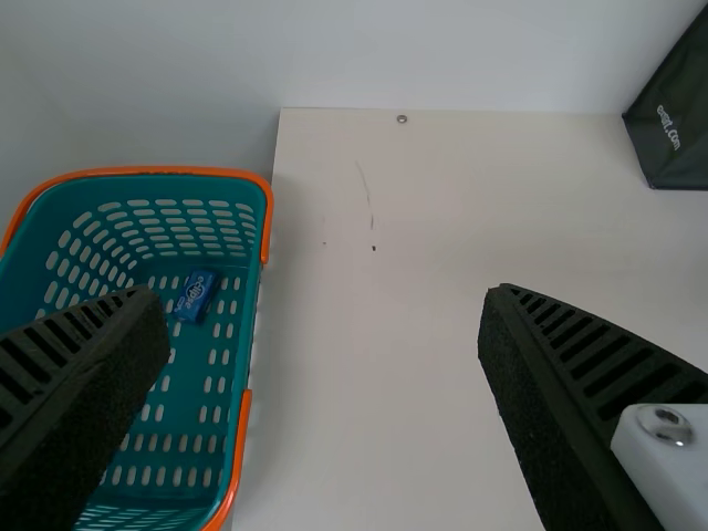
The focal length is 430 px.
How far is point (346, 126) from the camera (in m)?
0.598
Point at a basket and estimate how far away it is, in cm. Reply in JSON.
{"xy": [94, 232], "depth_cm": 54.0}
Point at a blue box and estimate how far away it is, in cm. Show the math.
Position in the image: (193, 301)
Edges: (184, 320), (207, 270)
Span in pixels = sqrt((207 - 184)^2 + (320 - 270)^2) = 55 px
Actual span ≈ 7.7 cm
Distance = focal length * actual span / span in pixels = 430 * 7.7 / 55 = 60.2 cm
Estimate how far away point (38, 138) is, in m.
0.594
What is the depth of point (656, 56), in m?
0.544
